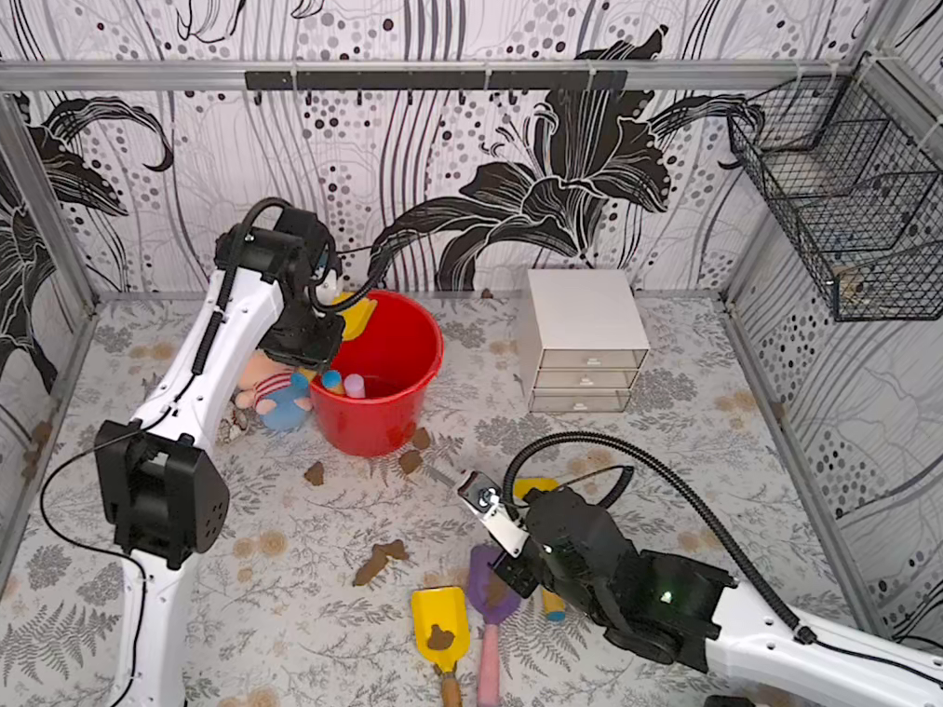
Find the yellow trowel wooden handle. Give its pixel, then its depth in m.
(441, 615), 0.863 m
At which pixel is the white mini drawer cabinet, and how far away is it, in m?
(584, 343), 0.972 m
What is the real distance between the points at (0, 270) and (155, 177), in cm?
27.1
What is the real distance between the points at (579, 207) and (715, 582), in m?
0.734
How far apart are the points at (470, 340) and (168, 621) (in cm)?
71.2
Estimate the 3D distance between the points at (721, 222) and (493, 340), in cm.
43.4
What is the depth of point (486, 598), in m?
0.881
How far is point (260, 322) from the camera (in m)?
0.632
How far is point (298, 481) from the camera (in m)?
1.000
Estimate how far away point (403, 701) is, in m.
0.807
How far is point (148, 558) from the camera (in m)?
0.595
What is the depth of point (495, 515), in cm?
66.5
